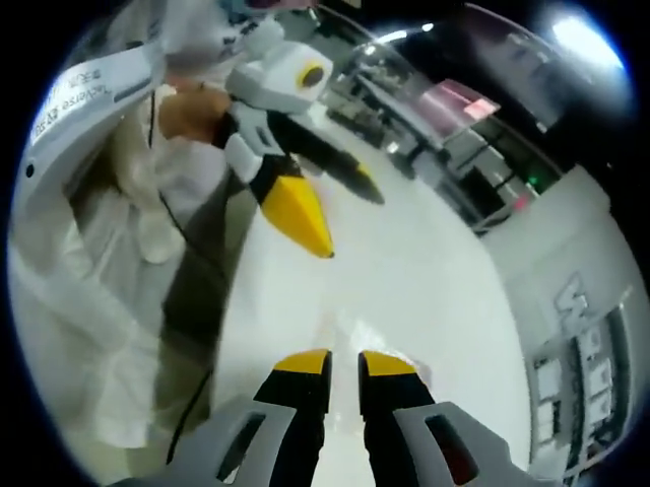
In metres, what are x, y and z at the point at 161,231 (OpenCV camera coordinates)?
(-0.260, -0.030, 0.236)

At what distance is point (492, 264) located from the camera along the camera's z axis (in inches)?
36.90

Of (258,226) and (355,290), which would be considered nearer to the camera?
(258,226)

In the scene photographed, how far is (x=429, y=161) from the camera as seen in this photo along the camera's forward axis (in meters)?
2.11

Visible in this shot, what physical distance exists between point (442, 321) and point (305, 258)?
22.2cm

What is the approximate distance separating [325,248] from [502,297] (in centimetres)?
101.0

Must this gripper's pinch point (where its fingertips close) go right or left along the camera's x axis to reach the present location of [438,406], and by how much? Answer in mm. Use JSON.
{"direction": "right", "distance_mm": 23}

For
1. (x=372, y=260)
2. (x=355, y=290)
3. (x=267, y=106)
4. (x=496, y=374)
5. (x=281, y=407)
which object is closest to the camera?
(x=281, y=407)

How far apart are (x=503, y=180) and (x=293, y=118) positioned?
4.01m

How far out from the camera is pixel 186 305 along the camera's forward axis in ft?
0.91

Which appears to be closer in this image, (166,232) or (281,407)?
(281,407)

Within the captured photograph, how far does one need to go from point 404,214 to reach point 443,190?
2.23 m

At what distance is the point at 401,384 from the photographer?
72 millimetres

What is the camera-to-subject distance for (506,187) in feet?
8.92

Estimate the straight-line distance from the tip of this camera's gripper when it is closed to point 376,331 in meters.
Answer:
0.07

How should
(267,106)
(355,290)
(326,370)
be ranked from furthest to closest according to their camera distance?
(355,290) → (267,106) → (326,370)

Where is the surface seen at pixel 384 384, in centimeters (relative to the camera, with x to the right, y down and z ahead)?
(1.8, 5.3, 7.3)

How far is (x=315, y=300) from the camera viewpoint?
0.16 metres

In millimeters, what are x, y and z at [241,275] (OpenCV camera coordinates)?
(-67, 16, 136)

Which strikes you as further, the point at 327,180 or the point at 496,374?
the point at 496,374

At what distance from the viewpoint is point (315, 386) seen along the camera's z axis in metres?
0.07

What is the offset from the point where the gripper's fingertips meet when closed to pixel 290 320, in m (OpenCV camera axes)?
(-0.045, -0.008, 0.014)

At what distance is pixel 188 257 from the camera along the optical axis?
0.31m

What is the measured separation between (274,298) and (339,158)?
0.427ft

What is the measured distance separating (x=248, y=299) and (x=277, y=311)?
0.072 feet

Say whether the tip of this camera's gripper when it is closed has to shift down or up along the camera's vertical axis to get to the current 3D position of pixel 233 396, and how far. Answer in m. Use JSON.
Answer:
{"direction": "down", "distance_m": 0.027}

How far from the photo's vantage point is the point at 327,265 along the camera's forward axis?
192 mm
